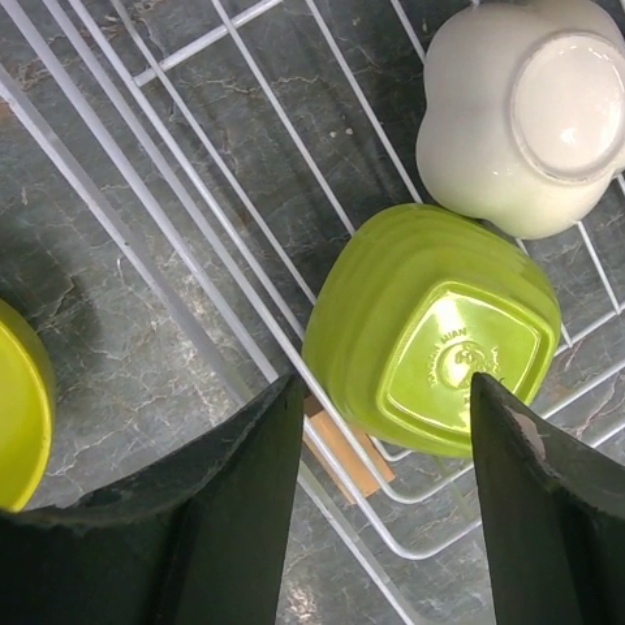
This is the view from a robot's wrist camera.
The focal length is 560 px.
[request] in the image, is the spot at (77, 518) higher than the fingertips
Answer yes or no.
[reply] No
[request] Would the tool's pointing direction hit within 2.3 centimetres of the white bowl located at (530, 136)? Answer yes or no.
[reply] No
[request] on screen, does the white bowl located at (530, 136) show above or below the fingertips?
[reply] Above
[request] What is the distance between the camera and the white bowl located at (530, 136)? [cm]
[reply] Roughly 19.7 centimetres
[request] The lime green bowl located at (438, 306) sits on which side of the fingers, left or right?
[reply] Right
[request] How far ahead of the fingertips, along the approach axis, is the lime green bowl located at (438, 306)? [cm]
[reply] Roughly 4.6 centimetres
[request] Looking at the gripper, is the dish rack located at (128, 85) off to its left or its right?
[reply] Left
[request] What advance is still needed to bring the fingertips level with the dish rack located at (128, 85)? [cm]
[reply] Roughly 13.5 centimetres
